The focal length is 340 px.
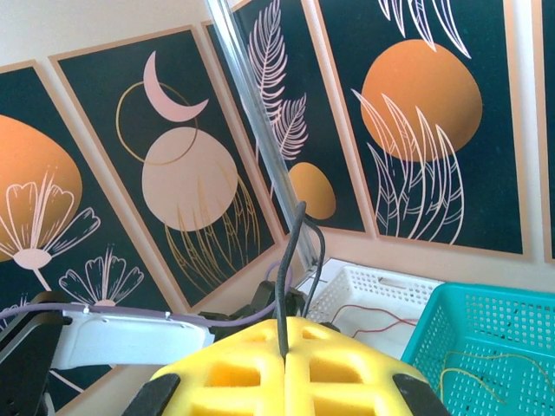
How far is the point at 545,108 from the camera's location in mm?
502

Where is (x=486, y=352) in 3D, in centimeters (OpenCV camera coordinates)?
(37.0, 24.9, 60.1)

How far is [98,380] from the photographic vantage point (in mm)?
729

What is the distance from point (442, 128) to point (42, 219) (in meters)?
0.767

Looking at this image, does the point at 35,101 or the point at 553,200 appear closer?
the point at 553,200

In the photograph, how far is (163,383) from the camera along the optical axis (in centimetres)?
6.1

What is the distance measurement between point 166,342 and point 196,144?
542 millimetres

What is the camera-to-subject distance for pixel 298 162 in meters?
0.942

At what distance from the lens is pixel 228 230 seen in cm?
92.3

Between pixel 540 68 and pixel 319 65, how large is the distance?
15.68 inches

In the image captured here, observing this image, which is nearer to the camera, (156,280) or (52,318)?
(52,318)

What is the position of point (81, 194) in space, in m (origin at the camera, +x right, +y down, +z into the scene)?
(-0.394, -0.034, 0.686)

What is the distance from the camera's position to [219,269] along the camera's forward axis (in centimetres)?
91.2

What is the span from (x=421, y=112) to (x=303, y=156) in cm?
35.0

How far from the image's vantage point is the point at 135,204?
75.8 centimetres

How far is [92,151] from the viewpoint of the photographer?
692 mm

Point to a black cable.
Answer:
[281,299]

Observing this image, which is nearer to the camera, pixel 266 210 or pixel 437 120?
pixel 437 120
